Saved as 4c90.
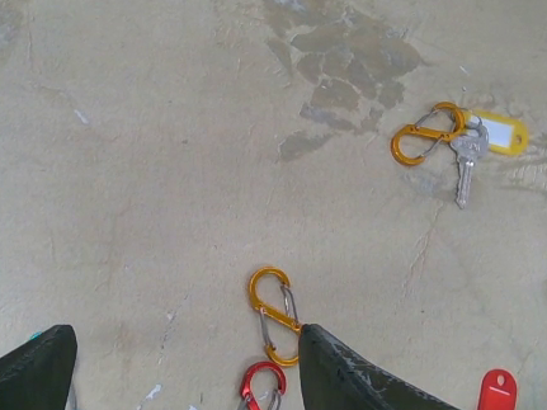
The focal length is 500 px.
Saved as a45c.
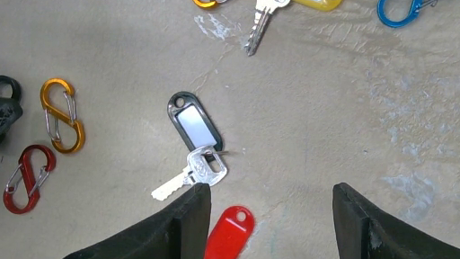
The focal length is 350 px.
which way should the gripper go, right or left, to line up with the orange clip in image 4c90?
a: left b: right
b: right

